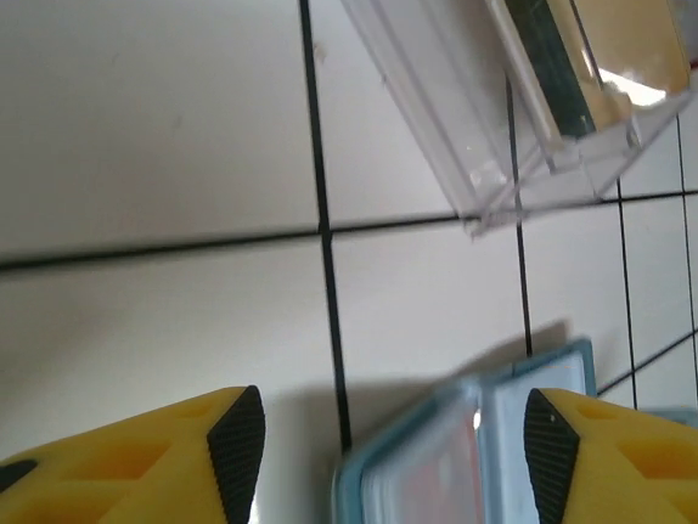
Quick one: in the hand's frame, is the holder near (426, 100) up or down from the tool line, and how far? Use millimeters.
up: 38 millimeters
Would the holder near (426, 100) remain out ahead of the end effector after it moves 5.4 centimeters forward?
yes
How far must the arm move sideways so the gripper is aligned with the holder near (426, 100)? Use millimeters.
right: 12 millimeters
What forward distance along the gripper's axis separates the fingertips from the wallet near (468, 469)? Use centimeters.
5.7 centimeters
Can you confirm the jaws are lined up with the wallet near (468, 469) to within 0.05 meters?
no
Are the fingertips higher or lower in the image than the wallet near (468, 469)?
higher
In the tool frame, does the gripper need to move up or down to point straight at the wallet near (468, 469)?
down
